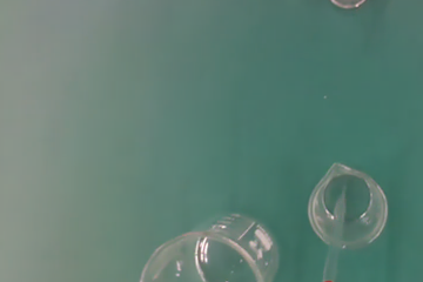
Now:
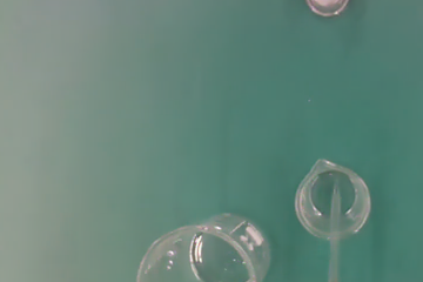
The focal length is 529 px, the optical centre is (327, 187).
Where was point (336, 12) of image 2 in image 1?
[357, 4]
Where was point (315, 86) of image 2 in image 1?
[332, 84]
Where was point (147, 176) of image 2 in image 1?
[152, 175]
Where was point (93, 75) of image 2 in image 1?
[97, 66]
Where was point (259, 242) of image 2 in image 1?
[268, 247]
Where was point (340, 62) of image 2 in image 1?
[359, 59]
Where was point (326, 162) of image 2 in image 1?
[341, 166]
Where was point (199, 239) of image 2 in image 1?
[204, 242]
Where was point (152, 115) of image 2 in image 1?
[158, 110]
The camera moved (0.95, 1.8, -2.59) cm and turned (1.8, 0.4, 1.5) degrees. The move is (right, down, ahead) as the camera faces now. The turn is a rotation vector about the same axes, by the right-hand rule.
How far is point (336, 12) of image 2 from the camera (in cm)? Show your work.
Match in image 1: (357, 4)
Lens distortion: small
Without the rotation = (357, 4) rotated by (-1.8, -0.4, -1.5) degrees = (348, 22)
Disparity in x = 348 − 336 = 12 px
Pixels from centre = 348 − 327 = 21 px
Depth = (focal length × move right − pixels from centre × move ahead) ÷ disparity = (529 × 0.95 − 21 × (-2.59)) ÷ 12 = (502.55 − (-54.39)) ÷ 12 = 556.94 ÷ 12 = 46.4 cm
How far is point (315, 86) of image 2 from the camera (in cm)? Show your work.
Match in image 1: (332, 84)
Lens distortion: small
Without the rotation = (332, 84) rotated by (-1.8, -0.4, -1.5) degrees = (326, 101)
Disparity in y = 101 − 86 = 15 px
Pixels from centre = 101 − 187 = -86 px
Depth = (focal length × move down − pixels from centre × move ahead) ÷ disparity = (529 × 1.8 − (-86) × (-2.59)) ÷ 15 = (952.2 − 222.74) ÷ 15 = 729.46 ÷ 15 = 48.6 cm
